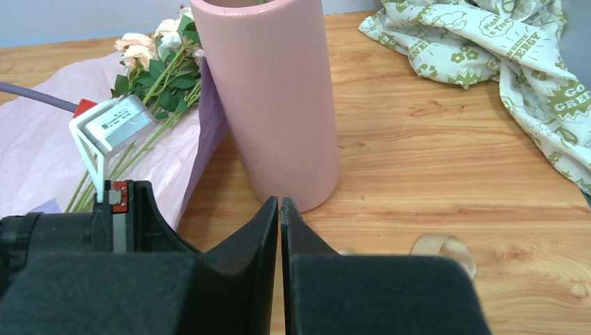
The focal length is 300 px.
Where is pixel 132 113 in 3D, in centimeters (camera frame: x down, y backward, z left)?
(-3.7, -20.9, 11.3)

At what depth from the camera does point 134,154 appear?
1.583 ft

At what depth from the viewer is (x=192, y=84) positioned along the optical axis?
0.513 metres

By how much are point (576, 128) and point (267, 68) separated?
0.410 meters

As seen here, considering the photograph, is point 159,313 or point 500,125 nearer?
point 159,313

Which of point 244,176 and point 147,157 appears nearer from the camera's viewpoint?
point 244,176

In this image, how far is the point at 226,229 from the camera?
401 mm

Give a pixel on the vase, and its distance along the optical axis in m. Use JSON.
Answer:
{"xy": [272, 97], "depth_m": 0.243}

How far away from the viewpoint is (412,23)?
18.63 inches

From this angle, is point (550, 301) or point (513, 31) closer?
point (550, 301)

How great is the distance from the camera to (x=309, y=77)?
9.59 inches

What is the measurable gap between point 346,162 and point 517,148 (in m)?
0.236

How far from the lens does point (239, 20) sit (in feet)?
0.625

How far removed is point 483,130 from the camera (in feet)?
1.418

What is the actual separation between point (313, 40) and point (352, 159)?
0.237 meters

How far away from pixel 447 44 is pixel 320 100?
31.8 cm

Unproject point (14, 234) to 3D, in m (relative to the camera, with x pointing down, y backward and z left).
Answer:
(0.041, -0.177, 0.166)

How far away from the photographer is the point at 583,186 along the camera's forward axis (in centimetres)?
37.0
